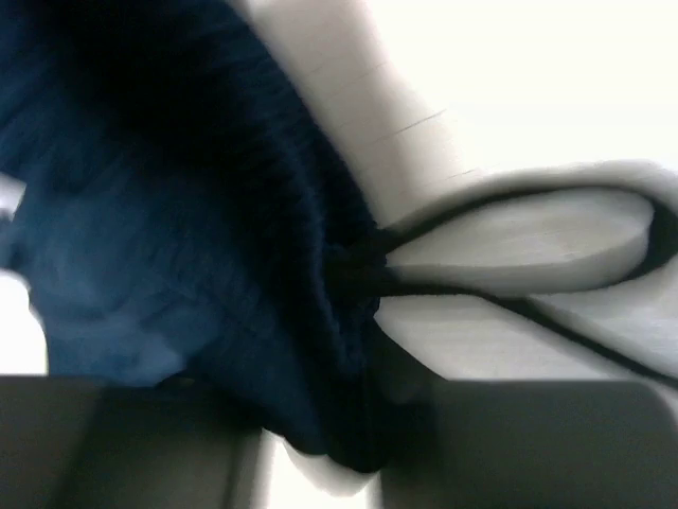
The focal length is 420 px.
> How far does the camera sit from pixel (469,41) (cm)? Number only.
8.3
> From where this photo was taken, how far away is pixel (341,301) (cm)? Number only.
11.7
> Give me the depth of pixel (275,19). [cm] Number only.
10.5
